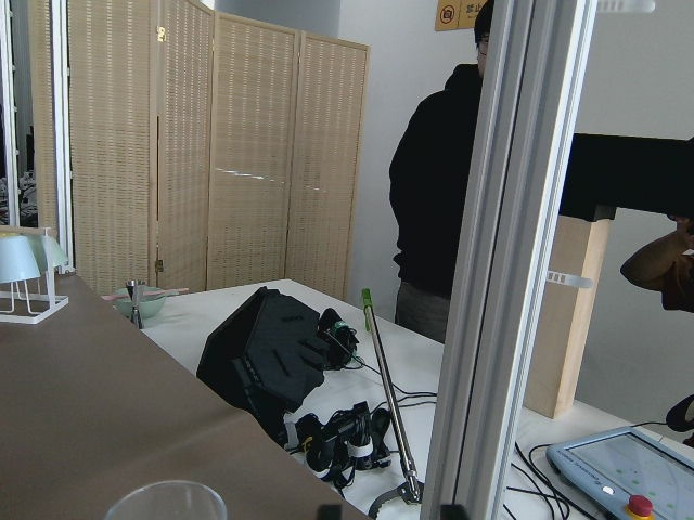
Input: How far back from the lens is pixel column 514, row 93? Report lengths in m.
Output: 0.350 m.
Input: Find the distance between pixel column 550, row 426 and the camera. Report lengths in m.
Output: 0.959 m.
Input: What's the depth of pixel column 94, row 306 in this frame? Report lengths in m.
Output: 1.079 m.
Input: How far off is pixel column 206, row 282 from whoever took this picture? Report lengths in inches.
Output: 88.4 in.
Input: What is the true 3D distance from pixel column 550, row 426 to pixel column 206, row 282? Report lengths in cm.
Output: 165.5 cm.
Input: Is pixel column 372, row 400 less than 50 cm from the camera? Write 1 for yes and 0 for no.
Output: 0
